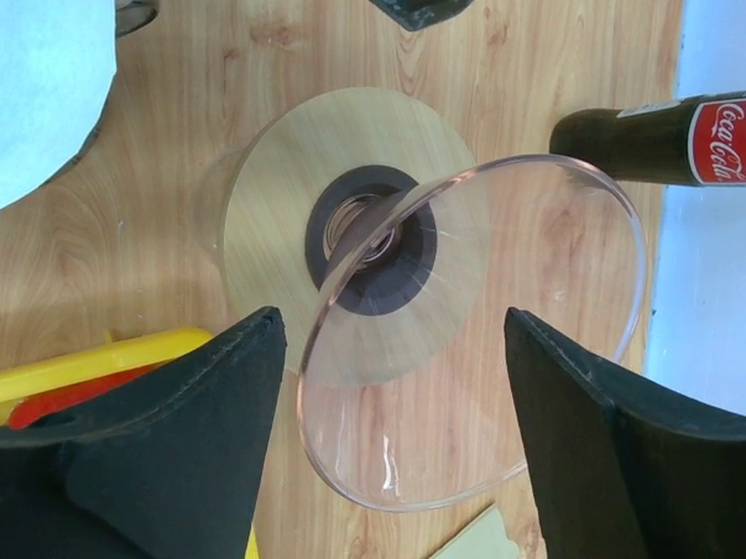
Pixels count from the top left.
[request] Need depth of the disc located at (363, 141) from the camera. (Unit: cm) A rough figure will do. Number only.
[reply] 20
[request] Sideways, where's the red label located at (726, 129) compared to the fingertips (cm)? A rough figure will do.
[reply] right by 21
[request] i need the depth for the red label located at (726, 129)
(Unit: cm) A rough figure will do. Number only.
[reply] 33
